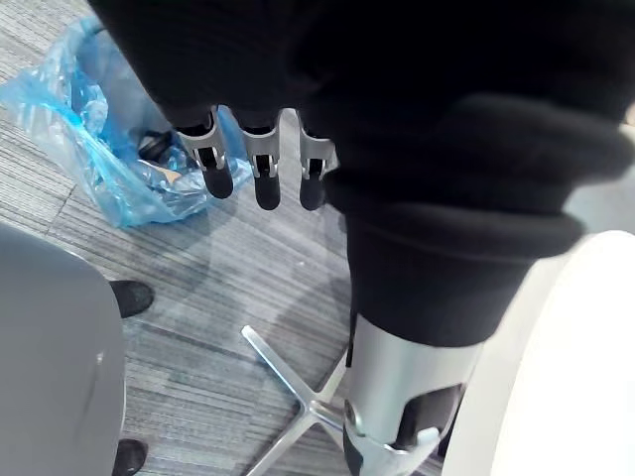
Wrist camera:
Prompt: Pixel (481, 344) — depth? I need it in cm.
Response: 7.0 centimeters

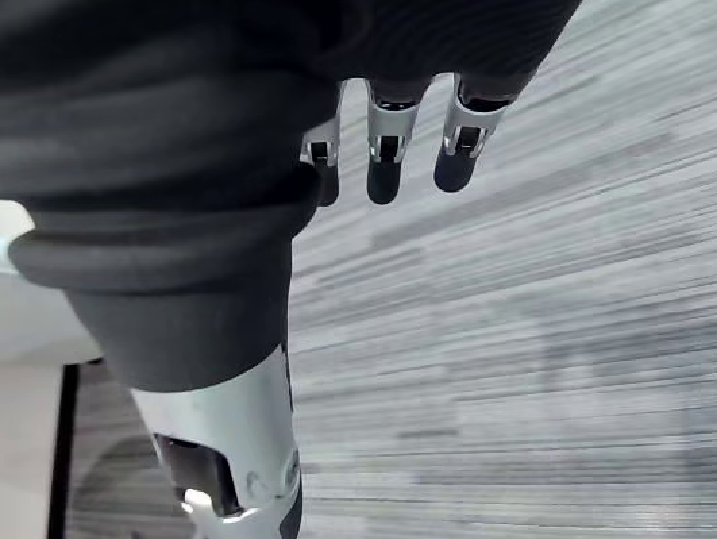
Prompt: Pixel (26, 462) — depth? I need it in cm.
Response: 95.7 centimeters

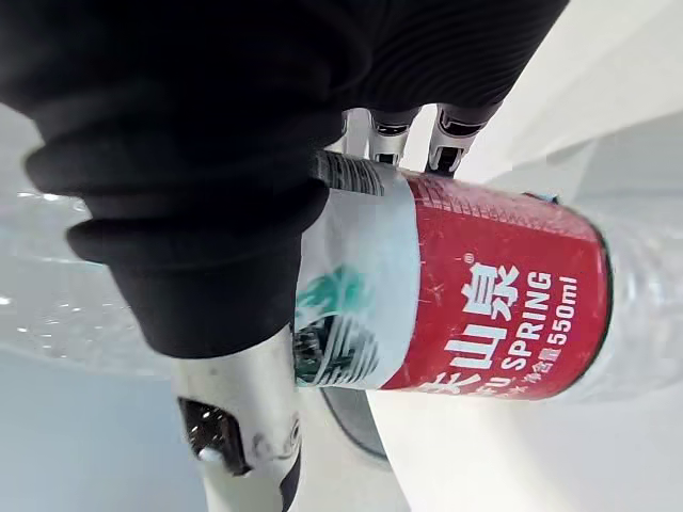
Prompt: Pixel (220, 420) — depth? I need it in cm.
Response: 6.1 centimeters

